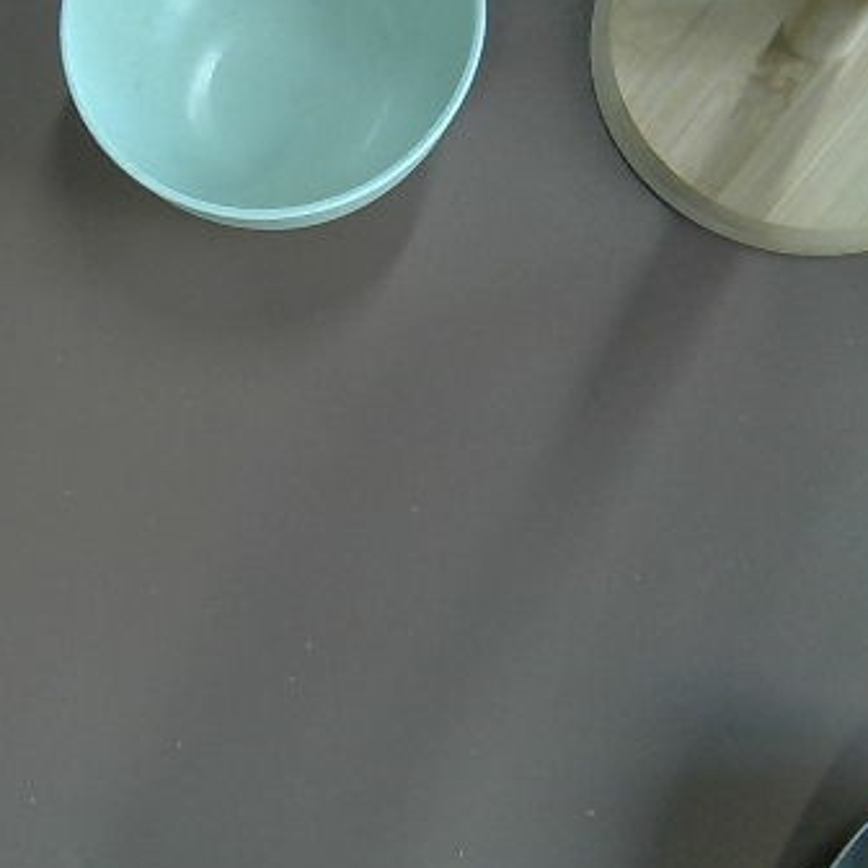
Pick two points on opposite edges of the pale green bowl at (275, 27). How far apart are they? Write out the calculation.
Actual size ≈ 13.2 cm
Edges: (63, 49), (481, 49)
Size in the image = 481 − 63 = 418 px
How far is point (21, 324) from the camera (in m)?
0.43
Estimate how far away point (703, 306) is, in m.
0.41
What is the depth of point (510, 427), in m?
0.41
